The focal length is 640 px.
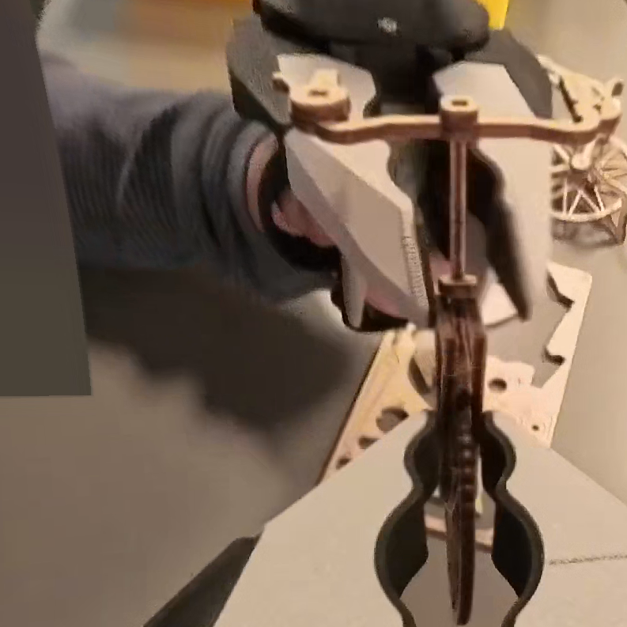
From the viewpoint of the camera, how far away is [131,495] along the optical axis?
0.911 ft

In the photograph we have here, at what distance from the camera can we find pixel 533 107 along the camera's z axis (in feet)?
0.630

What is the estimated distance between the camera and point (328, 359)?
0.316 meters

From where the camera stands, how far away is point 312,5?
0.229 meters

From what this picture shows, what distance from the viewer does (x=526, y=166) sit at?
0.556 feet

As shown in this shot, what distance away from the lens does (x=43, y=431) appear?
30.4 centimetres
